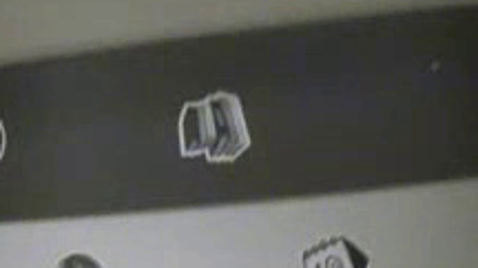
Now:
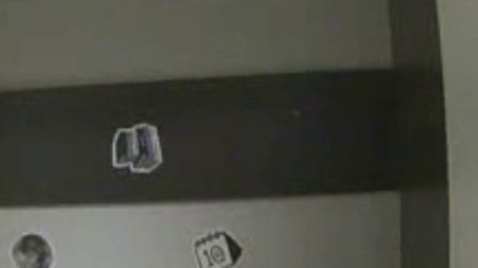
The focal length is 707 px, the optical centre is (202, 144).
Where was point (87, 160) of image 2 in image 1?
[145, 149]
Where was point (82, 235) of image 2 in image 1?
[146, 252]
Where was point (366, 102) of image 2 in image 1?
out of view
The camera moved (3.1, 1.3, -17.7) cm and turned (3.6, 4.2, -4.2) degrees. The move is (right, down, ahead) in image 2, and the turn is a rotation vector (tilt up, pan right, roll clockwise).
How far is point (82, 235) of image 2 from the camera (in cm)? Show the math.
Match in image 1: (146, 252)
Lens distortion: too large to triangulate
Estimated depth ≈ 63.6 cm
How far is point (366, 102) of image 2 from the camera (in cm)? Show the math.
Match in image 1: out of view, so can't triangulate
Estimated depth ≈ 60.8 cm
